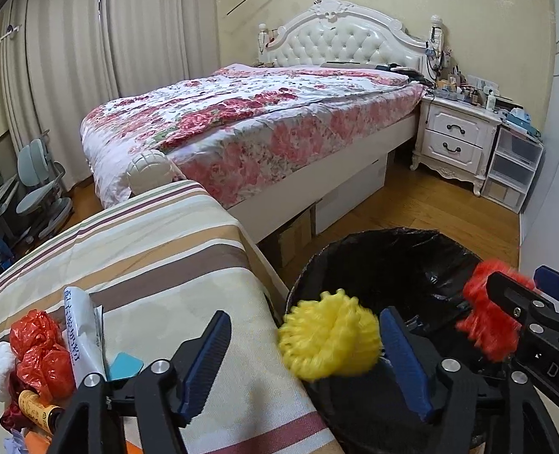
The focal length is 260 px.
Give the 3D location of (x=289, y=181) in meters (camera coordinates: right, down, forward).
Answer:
(0.030, -0.142, 0.793)

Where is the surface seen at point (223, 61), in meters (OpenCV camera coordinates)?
(-0.728, -2.052, 2.669)

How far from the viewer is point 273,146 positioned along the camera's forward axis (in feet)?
2.22

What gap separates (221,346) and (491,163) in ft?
5.79

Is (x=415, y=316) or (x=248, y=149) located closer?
(x=415, y=316)

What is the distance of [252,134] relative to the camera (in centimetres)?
61.5

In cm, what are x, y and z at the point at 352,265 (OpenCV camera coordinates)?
(9.0, 4.6, 30.5)

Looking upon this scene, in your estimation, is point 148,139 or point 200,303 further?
point 148,139

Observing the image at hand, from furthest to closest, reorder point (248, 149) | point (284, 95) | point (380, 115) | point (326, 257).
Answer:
point (380, 115) > point (284, 95) > point (248, 149) > point (326, 257)

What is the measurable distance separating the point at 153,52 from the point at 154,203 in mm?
2784

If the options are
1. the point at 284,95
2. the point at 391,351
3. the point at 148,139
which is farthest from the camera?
the point at 284,95

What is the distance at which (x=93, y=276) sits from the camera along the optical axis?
0.20 meters

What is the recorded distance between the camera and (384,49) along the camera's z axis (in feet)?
5.08

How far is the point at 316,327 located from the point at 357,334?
0.02 metres

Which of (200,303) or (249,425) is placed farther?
(200,303)

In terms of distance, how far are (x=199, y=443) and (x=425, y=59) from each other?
2159 mm

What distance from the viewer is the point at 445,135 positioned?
1.29m

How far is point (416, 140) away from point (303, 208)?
1108 millimetres

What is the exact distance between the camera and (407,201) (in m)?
1.31

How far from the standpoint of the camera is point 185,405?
0.199ft

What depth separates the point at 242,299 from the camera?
17.2 cm

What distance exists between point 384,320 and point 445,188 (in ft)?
5.54

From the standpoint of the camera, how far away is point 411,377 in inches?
2.59
